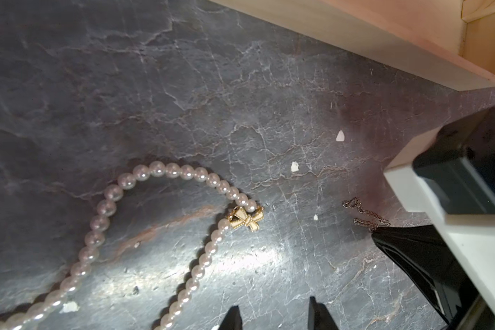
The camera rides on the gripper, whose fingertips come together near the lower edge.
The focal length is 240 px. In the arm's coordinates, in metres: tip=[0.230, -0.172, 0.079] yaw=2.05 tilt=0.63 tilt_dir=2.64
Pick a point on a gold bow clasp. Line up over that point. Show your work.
Gold bow clasp: pixel (246, 220)
Going straight down, the gripper lands at: (221, 251)
Offset right in the image ≈ 0.016 m
Offset up in the image ≈ 0.019 m
Image right, in the arm's axes = (cos(yaw), sin(yaw)) = (cos(2.05), sin(2.05)) = (-0.461, 0.887)
Image up, in the arm's axes = (-sin(yaw), cos(yaw)) = (-0.887, -0.461)
Move = offset right · image right + offset up · image up = 0.016 · (-0.461, 0.887) + 0.019 · (-0.887, -0.461) = (-0.024, 0.005) m
New position = tip + move = (0.230, -0.172) + (-0.024, 0.005) = (0.206, -0.167) m
Length of the move = √((-0.024)² + 0.005²) = 0.025 m
Already lined up (within 0.02 m)? 0.025 ≥ 0.02, so no
